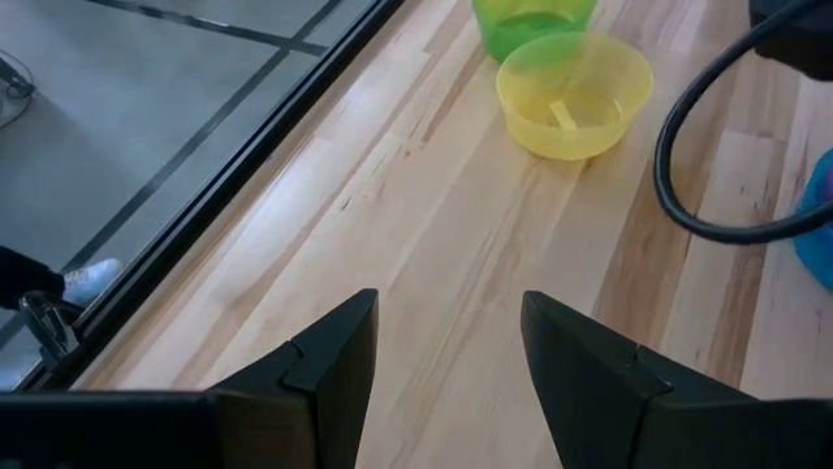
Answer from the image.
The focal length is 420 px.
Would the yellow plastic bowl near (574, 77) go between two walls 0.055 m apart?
No
